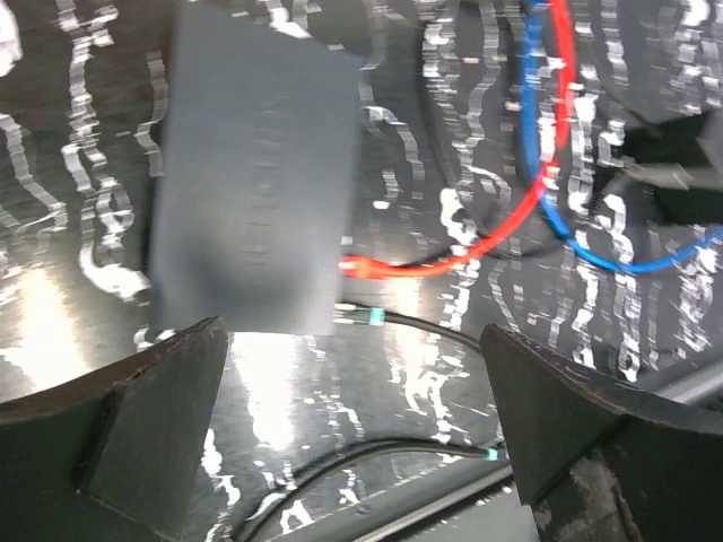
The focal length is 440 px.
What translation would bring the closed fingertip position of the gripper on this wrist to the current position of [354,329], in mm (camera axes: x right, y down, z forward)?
(-4, 16, 136)

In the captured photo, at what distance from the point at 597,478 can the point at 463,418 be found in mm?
263

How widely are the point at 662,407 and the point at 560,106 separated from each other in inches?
12.84

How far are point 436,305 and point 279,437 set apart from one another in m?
0.136

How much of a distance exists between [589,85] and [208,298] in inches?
13.63

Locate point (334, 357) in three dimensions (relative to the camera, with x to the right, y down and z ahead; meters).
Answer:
(-0.018, 0.052, 0.281)

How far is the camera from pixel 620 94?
0.381 meters

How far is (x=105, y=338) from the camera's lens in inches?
8.78

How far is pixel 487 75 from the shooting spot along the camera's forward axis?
316 mm

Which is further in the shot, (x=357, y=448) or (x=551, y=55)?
(x=551, y=55)

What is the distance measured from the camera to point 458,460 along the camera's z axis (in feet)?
1.096

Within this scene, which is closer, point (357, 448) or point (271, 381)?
point (271, 381)

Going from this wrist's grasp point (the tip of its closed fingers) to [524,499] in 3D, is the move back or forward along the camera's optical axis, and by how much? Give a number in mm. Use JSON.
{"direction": "back", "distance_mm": 34}

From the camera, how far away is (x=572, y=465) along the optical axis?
0.090 meters

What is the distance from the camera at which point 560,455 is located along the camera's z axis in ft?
0.311

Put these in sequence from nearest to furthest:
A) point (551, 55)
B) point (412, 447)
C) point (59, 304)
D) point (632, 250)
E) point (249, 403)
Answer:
1. point (59, 304)
2. point (249, 403)
3. point (412, 447)
4. point (551, 55)
5. point (632, 250)

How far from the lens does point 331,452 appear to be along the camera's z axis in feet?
0.936

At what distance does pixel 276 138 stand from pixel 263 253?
6.0 centimetres

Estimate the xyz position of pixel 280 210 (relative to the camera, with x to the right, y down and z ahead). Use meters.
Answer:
(-0.043, -0.034, 0.232)

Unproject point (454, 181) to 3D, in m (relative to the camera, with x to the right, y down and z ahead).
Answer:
(0.065, -0.066, 0.310)

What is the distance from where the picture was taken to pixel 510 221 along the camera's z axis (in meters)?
0.318

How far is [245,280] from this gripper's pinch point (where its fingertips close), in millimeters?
99

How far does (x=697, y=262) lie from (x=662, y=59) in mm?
207

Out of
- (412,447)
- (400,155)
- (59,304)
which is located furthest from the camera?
(412,447)

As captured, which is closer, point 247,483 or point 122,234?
point 122,234

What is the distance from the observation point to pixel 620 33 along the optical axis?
375 millimetres

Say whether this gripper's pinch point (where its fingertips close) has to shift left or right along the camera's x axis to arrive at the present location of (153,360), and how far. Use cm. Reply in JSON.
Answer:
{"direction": "left", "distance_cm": 4.6}
